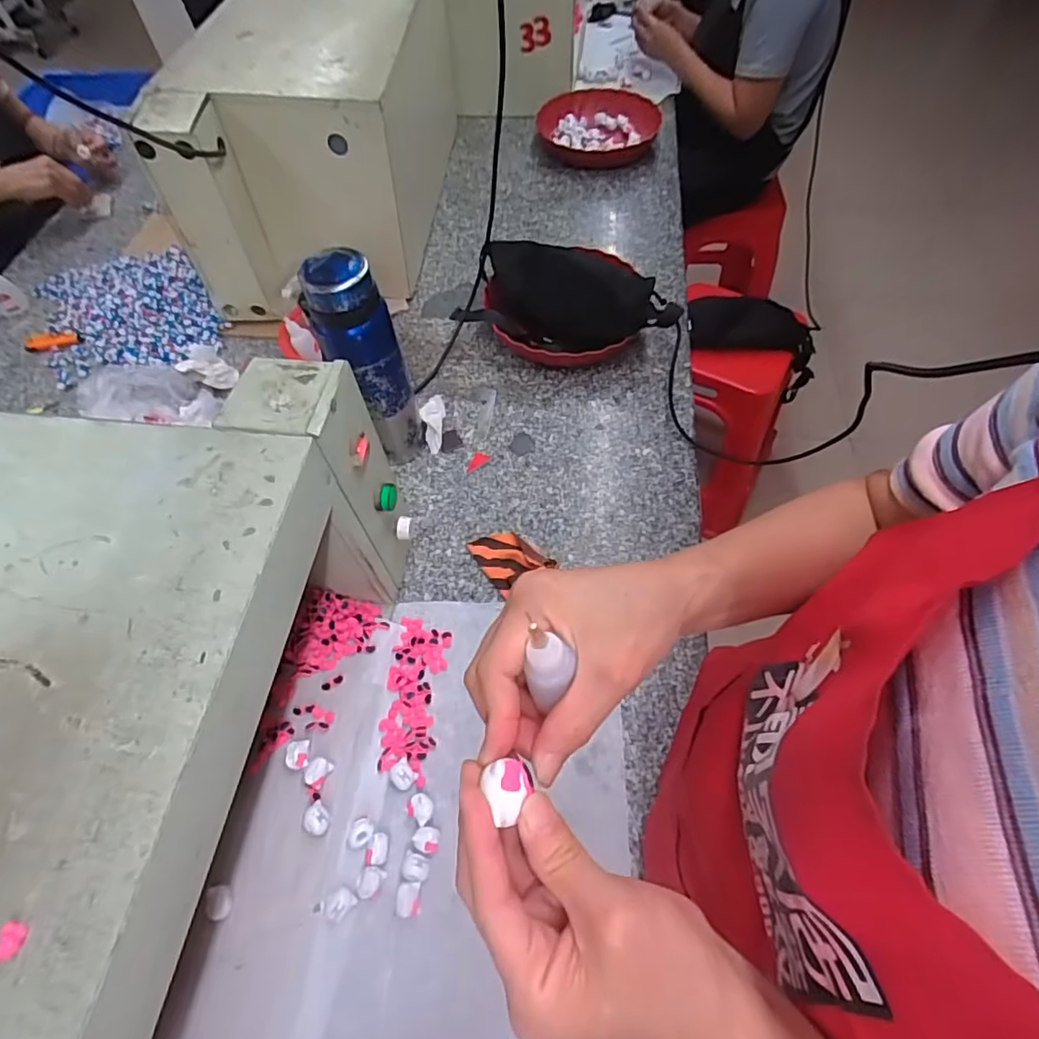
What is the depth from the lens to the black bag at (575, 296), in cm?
83.5
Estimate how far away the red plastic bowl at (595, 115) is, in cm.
112.7
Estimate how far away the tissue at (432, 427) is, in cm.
78.0
